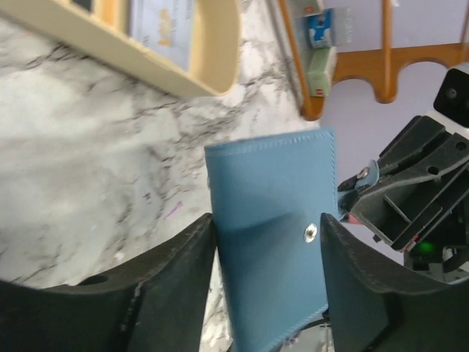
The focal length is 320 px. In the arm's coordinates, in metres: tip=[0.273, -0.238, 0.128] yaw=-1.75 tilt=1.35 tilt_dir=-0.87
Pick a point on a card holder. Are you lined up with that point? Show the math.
Card holder: pixel (270, 199)
Going straight down, the gripper lands at: (267, 219)
Error right in the image ~ -0.004 m
Error up in the image ~ 0.009 m
Image right, in the arm's axes = (cos(yaw), sin(yaw)) = (cos(-1.75), sin(-1.75)) = (-0.178, -0.984)
Image up, in the arm's axes = (-sin(yaw), cos(yaw)) = (0.984, -0.178)
Move = error right * image right + error up * image up = -0.004 * (-0.178, -0.984) + 0.009 * (0.984, -0.178) = (0.010, 0.002) m
Goal = tip + move = (0.273, -0.238) + (0.010, 0.002) = (0.283, -0.236) m
Length of the move = sqrt(0.010**2 + 0.002**2) = 0.010 m
Lined up (within 0.02 m)? 0.010 < 0.02, so yes
